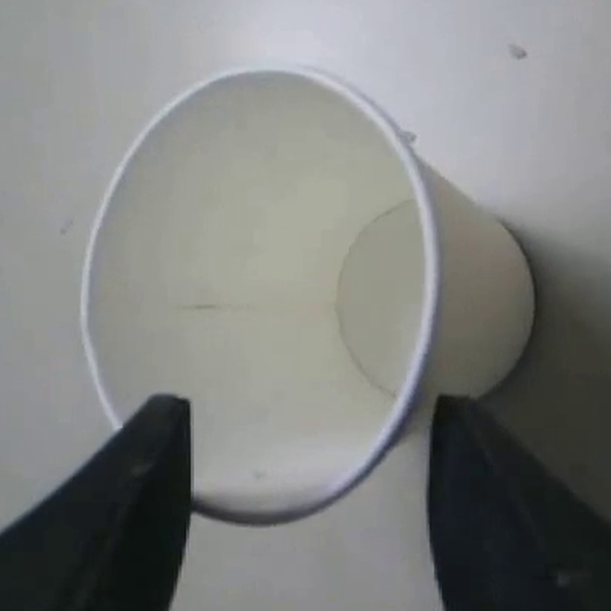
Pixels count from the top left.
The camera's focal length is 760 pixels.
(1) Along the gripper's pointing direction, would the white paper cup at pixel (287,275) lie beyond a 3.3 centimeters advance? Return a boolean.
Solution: true
